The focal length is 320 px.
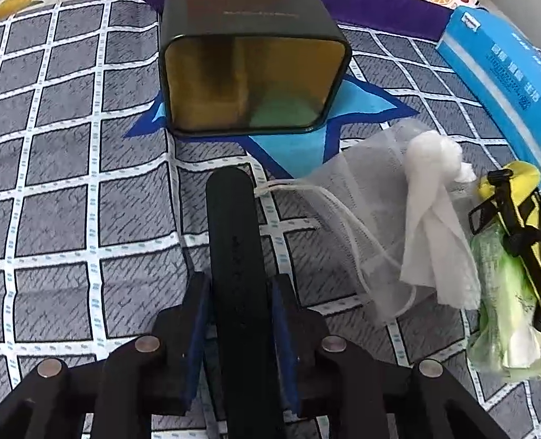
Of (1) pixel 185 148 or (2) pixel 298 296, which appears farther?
(1) pixel 185 148

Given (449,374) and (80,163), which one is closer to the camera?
(449,374)

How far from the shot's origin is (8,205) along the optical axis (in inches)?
4.75

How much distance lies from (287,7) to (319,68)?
3.1 centimetres

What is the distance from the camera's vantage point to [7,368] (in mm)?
90

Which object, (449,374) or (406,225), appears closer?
(449,374)

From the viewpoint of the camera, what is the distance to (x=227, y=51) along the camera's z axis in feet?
0.366

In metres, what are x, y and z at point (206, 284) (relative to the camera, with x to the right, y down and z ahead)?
(-0.022, 0.023, 0.109)

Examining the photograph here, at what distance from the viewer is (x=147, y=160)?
0.142 meters

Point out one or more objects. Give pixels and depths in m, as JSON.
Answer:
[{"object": "sheer drawstring bag", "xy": [360, 194], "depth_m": 0.151}, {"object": "checked bedspread", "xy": [8, 178], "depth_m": 0.126}]

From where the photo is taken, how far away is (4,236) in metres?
0.113

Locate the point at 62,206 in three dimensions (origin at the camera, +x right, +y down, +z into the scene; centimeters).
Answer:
(-9.5, -0.5, 12.6)

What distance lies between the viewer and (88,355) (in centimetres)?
10.1

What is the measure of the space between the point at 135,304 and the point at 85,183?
6.5 cm

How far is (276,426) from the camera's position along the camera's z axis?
8.8 cm

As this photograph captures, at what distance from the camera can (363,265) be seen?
0.136m

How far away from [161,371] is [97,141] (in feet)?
0.407

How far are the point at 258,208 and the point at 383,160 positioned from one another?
0.245ft
